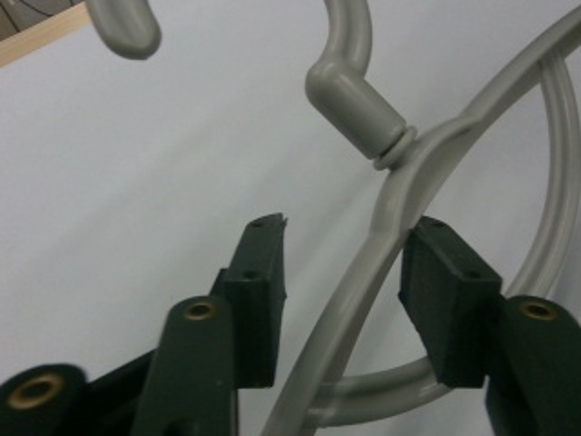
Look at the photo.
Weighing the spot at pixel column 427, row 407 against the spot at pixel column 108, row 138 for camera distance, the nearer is the spot at pixel column 427, row 407.
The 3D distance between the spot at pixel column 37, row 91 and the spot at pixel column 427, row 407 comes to 32 centimeters.
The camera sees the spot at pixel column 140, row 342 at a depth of 17 centimeters.
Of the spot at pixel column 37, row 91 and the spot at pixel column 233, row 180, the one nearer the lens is the spot at pixel column 233, row 180.
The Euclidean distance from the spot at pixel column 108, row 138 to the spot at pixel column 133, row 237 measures 9 centimeters.
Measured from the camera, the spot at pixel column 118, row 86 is 29 centimeters away.
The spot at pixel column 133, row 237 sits 20 centimeters from the camera.
